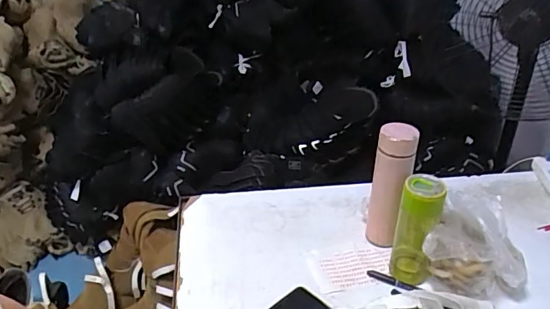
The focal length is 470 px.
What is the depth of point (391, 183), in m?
0.806
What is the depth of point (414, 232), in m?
0.738
